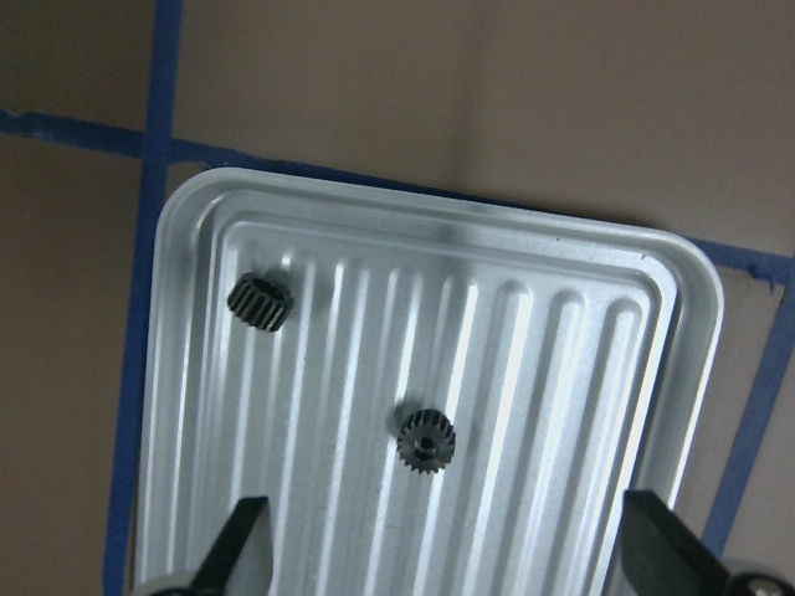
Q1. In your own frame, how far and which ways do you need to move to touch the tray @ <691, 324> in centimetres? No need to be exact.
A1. right by 9 centimetres / up by 4 centimetres / forward by 5 centimetres

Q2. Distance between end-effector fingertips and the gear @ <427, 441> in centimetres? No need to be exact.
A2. 6 centimetres

